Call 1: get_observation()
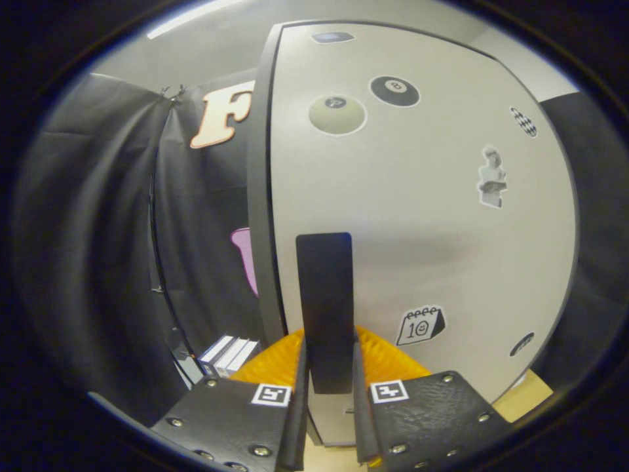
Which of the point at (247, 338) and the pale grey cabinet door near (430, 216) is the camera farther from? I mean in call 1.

point at (247, 338)

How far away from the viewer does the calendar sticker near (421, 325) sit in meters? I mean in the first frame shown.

0.147

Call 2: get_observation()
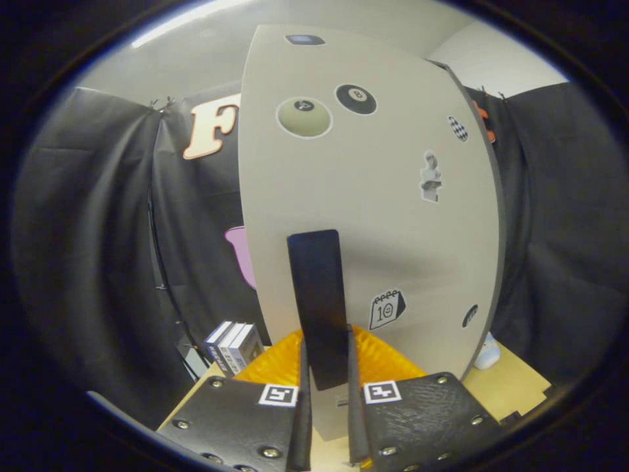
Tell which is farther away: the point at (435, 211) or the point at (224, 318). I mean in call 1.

point at (224, 318)

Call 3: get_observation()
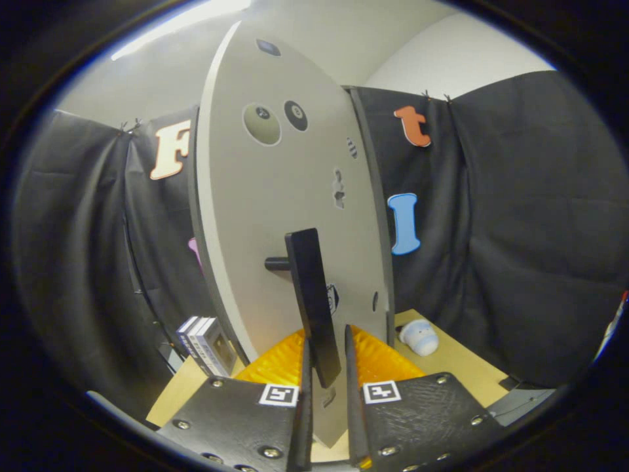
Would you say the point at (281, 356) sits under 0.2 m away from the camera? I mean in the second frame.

Yep

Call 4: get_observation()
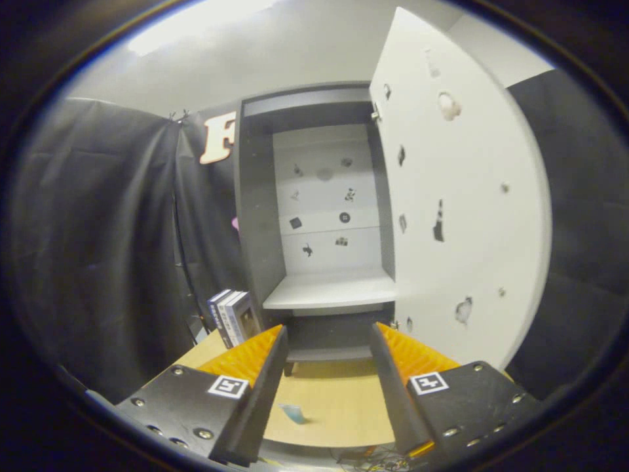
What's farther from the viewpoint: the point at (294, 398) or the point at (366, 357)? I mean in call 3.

point at (366, 357)

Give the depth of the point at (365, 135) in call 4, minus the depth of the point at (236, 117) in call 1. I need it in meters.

0.173

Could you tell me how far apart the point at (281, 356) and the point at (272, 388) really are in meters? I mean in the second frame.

0.035

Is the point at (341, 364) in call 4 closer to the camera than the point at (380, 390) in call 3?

Nope

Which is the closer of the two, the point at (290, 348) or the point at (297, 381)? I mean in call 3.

point at (297, 381)

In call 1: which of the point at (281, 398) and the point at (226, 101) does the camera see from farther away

point at (226, 101)

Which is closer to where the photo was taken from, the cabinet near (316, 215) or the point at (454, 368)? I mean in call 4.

point at (454, 368)

